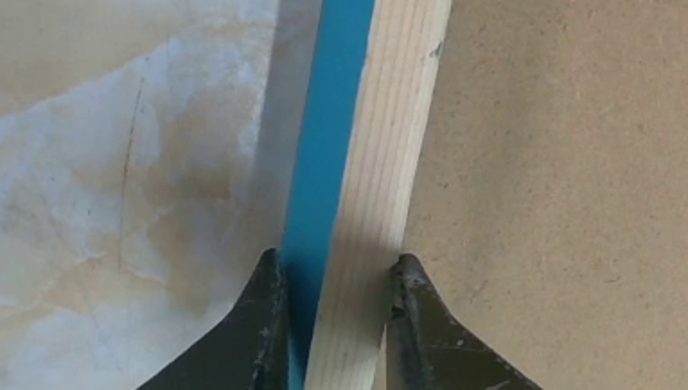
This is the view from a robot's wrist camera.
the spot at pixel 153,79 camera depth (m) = 0.132
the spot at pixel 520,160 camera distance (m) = 0.166
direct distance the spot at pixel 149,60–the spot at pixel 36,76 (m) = 0.018
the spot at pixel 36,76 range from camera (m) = 0.125
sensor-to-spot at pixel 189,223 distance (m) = 0.143
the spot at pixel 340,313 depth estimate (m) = 0.145
